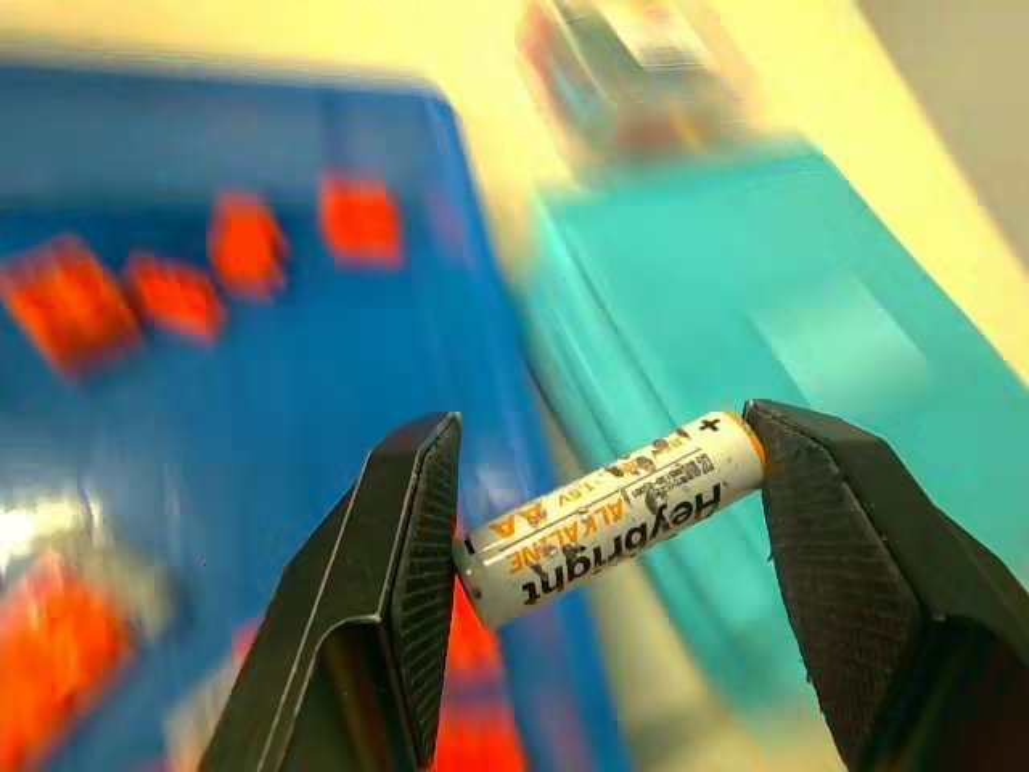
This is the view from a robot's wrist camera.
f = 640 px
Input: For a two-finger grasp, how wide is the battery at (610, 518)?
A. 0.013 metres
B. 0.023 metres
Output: A. 0.013 metres
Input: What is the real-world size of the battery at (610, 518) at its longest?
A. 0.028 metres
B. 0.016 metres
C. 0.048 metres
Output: C. 0.048 metres
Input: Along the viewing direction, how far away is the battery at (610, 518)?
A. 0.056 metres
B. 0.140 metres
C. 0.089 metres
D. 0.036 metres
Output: C. 0.089 metres
